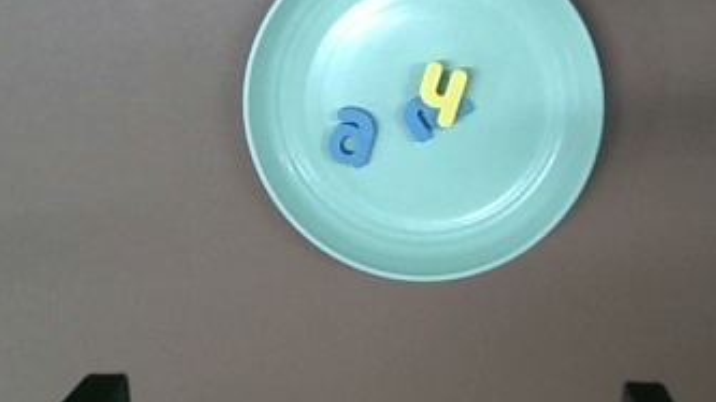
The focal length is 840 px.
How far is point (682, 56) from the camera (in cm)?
47.5
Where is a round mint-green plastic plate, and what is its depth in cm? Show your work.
Position in the image: (446, 207)
Edges: (244, 104), (603, 104)
Size in the image = 603 - 244 = 359 px
Actual size ≈ 20.0 cm
Distance = focal length * actual size / size in the image = 840 * 20.0 / 359 = 46.8 cm
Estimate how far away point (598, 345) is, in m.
0.508
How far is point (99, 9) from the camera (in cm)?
48.6
